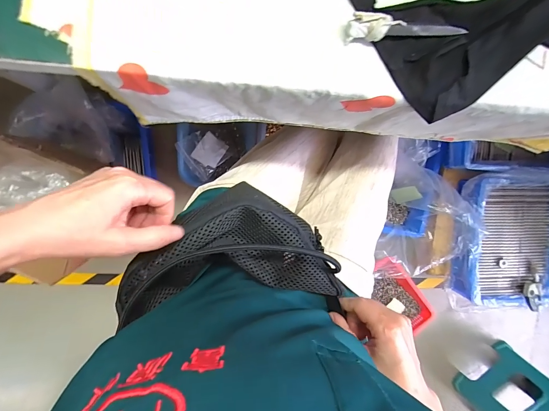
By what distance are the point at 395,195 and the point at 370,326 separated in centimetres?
83.7

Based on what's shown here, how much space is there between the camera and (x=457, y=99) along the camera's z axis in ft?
0.85

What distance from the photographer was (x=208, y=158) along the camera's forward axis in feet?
2.96

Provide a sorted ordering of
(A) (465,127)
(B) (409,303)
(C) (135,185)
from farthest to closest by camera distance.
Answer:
(B) (409,303), (A) (465,127), (C) (135,185)

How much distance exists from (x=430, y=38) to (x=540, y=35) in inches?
3.65

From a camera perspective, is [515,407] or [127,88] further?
[515,407]

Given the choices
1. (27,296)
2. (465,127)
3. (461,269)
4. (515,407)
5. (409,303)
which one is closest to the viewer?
(465,127)

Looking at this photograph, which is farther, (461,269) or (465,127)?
(461,269)

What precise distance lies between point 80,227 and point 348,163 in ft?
1.34

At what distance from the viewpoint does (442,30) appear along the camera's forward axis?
0.24 metres

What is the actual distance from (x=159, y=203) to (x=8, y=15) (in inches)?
7.14

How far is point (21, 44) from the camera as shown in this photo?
0.21 metres

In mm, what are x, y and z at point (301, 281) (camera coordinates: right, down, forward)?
(26, 74, 266)

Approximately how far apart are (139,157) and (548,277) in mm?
1384

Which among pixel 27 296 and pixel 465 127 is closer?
pixel 465 127

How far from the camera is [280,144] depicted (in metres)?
0.50

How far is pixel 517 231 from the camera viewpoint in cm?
90.8

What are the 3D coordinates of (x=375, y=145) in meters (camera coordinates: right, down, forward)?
(0.173, -0.103, 0.473)

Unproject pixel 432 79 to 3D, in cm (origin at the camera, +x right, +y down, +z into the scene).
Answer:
(14.0, -11.2, 24.7)

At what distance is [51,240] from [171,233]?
0.259 ft

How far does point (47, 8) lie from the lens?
215mm

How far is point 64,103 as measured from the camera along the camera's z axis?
680mm

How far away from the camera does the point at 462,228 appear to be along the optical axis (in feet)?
2.90
